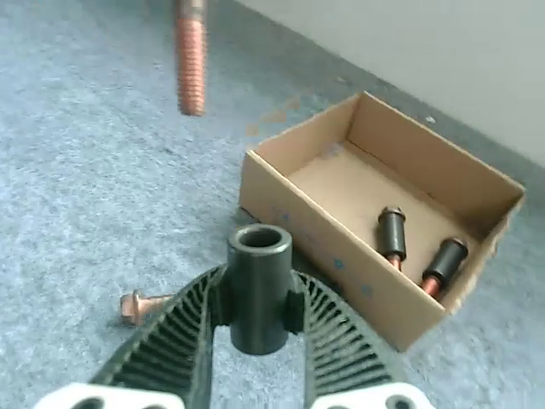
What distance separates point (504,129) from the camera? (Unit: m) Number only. 0.420
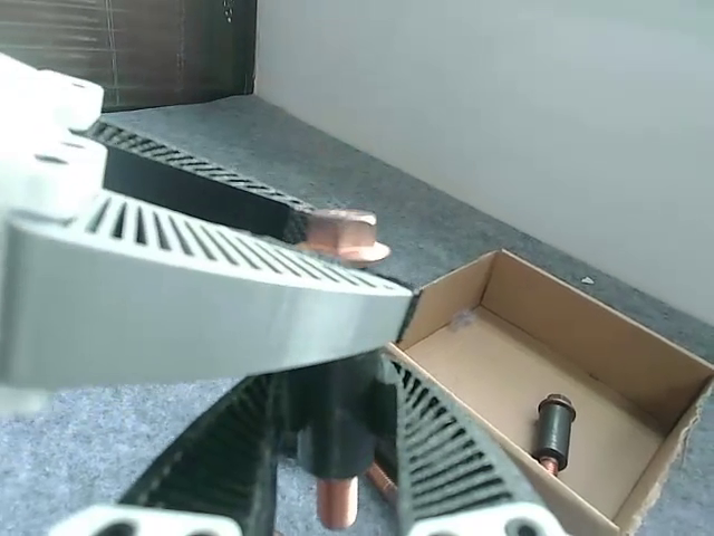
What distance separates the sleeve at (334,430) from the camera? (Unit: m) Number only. 0.110
